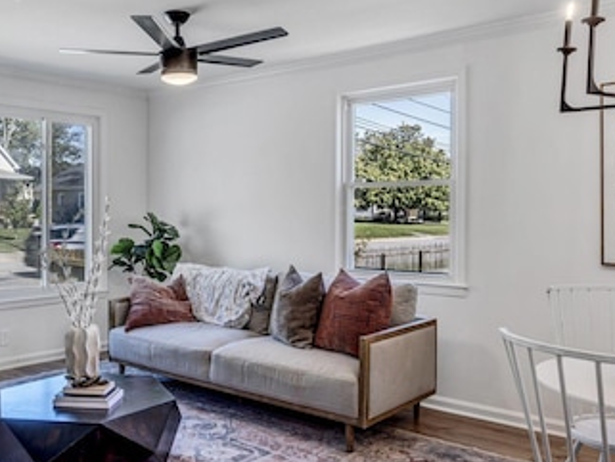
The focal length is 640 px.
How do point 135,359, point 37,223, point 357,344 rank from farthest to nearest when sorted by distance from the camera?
point 37,223, point 135,359, point 357,344

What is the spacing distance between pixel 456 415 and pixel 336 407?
109cm

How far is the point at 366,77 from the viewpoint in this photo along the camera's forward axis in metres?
4.55

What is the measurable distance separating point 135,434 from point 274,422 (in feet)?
3.74

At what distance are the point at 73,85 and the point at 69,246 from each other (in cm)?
139

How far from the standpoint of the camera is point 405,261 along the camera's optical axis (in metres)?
4.56

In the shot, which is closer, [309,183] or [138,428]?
[138,428]

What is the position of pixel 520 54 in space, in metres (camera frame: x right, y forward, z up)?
(1.25, 3.92, 1.05)

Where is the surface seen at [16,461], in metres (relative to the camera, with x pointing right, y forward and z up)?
(-1.29, 2.76, -1.01)

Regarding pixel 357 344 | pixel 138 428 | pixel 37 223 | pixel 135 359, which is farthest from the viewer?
pixel 37 223

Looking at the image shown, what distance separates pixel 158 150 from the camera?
5857 mm

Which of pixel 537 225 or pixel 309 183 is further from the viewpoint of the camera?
pixel 309 183

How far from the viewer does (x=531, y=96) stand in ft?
12.8

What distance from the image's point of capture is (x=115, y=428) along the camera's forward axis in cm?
279

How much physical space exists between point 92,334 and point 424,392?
2.01 meters

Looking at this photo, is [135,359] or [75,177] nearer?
[135,359]

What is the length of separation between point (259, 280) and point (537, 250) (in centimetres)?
178

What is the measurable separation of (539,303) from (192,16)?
263 cm

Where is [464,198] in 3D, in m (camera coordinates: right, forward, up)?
(0.98, 4.17, 0.21)

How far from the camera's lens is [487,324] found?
410cm

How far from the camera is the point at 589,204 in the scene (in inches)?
148

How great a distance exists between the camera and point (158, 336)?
4.29 m

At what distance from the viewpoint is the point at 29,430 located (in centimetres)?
272
